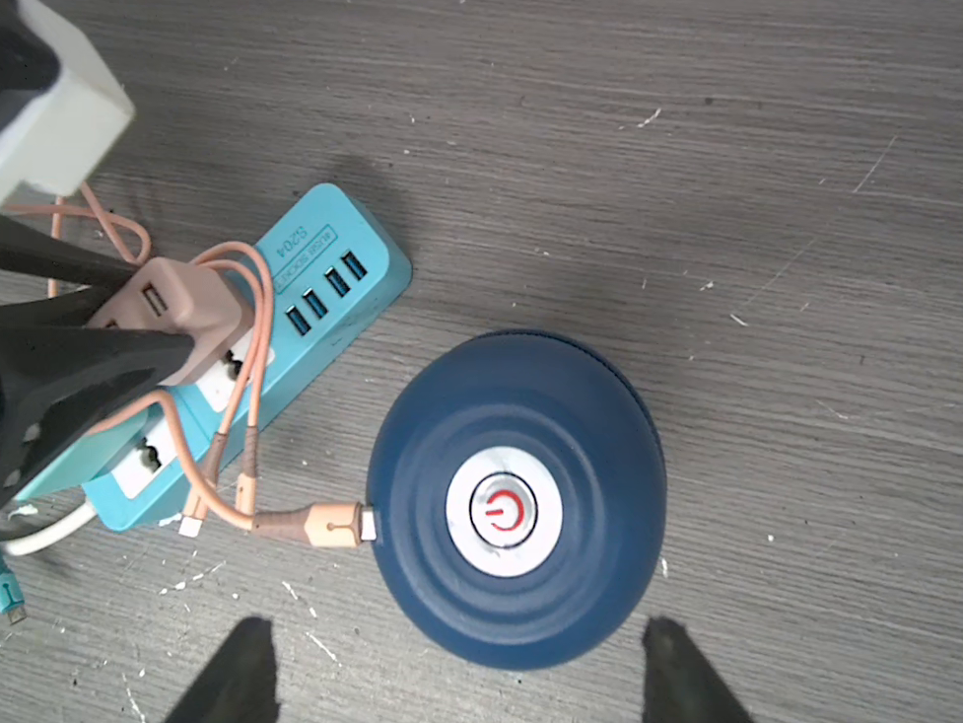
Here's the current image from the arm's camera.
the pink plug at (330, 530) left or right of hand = left
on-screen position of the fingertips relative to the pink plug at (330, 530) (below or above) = below
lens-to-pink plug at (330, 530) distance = 18 centimeters
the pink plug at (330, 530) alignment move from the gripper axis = left by 4 centimeters, down by 5 centimeters
